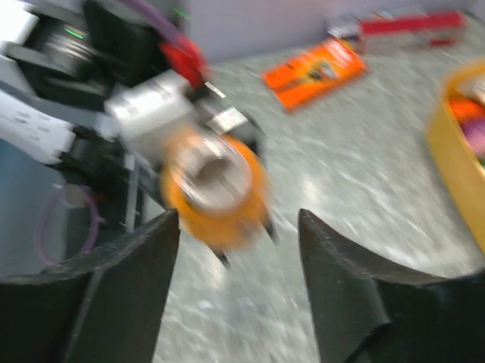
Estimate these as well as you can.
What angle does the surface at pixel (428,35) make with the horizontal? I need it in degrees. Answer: approximately 86°
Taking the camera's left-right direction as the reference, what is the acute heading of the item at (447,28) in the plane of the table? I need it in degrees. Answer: approximately 5°
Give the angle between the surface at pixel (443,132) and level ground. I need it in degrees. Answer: approximately 81°
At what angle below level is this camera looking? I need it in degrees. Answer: approximately 64°
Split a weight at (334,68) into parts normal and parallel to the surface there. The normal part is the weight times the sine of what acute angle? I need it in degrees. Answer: approximately 90°
